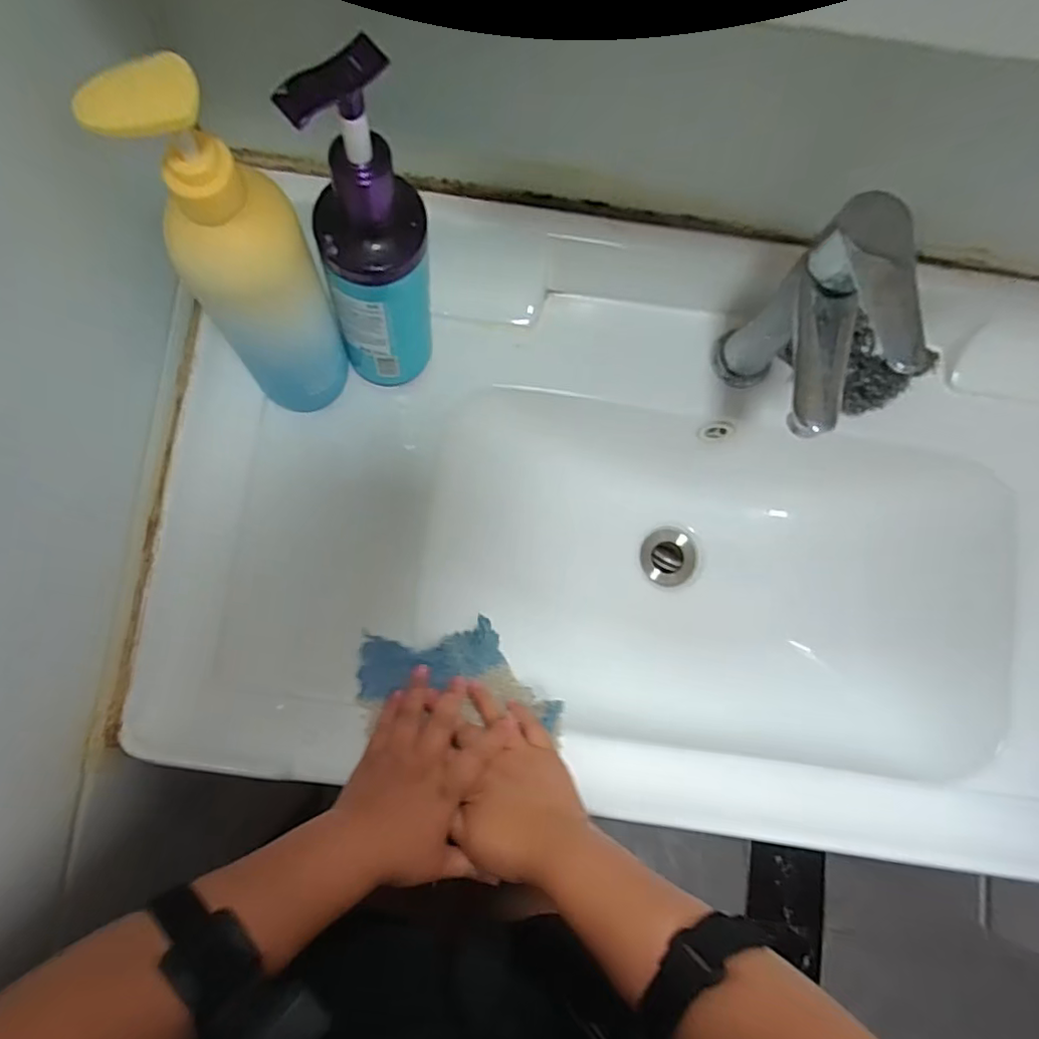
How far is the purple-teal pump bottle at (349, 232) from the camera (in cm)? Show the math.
Endpoints: (323, 60), (414, 379)
Actual size ≈ 21.2 cm
Size in the image = √((414 − 323)² + (379 − 60)²) = 332 px
Focal length ≈ 580 px
Distance = focal length × actual size / size in the image = 580 × 21.2 / 332 = 37.0 cm
